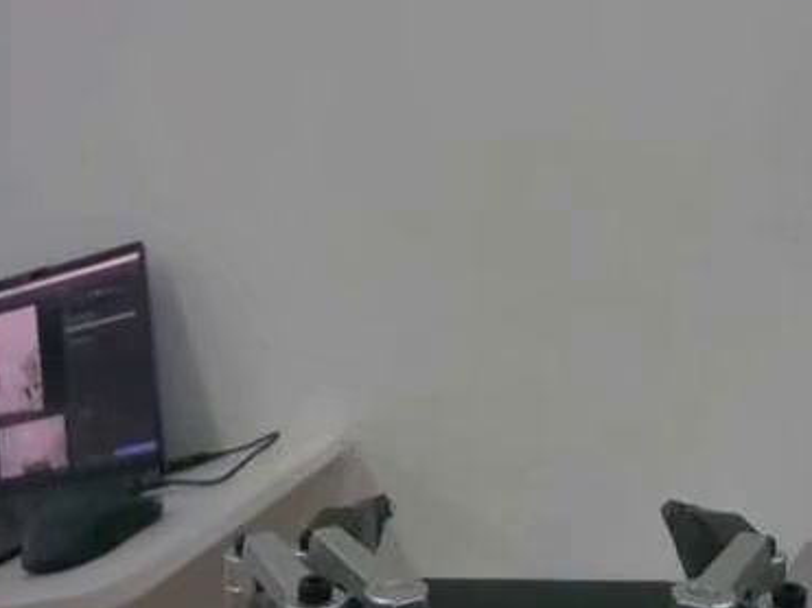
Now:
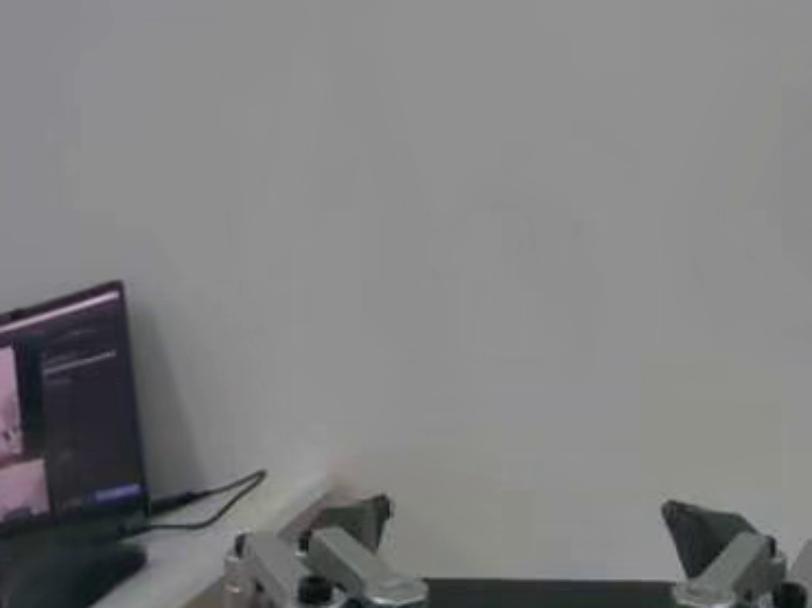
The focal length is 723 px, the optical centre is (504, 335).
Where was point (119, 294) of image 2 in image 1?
[139, 255]
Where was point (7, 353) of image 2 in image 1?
[29, 311]
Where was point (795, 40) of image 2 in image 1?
out of view
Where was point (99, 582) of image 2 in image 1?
[117, 530]
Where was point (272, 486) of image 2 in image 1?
[284, 447]
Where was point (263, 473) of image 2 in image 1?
[276, 435]
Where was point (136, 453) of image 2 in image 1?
[154, 412]
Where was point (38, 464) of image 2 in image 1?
[58, 420]
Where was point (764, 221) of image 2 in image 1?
[780, 197]
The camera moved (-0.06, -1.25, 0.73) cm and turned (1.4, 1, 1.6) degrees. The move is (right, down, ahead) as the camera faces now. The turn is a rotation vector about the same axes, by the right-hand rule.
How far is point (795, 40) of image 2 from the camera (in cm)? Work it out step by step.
Match in image 1: out of view, so can't triangulate
Estimated depth ~ 62.6 cm
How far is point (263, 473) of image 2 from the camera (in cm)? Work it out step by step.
Match in image 1: (276, 435)
Lens distortion: small
Without the rotation = (276, 435) rotated by (-1.4, -1, -1.6) degrees = (264, 460)
Parallax in y = 460 - 473 = -13 px
Pixels from centre = 460 - 335 = 125 px
Depth = (focal length * move down - pixels from centre * move ahead) / parallax = (723 * (-1.25) - 125 * 0.73) / (-13) = (-903.75 - 91.25) / (-13) = -995 / (-13) = 76.5 cm
